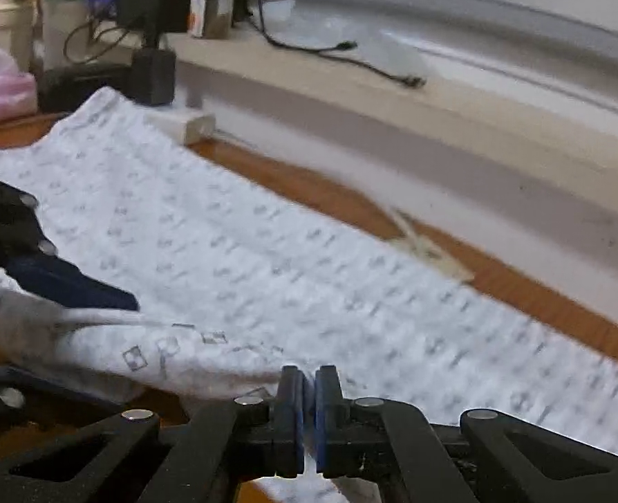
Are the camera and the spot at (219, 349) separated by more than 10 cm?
yes
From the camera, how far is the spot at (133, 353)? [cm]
19.1 cm
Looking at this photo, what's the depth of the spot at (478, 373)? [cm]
26.4 cm
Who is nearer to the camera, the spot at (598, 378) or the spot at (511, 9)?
the spot at (598, 378)
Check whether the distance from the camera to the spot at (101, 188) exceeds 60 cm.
no
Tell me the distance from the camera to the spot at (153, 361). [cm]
18.3 cm
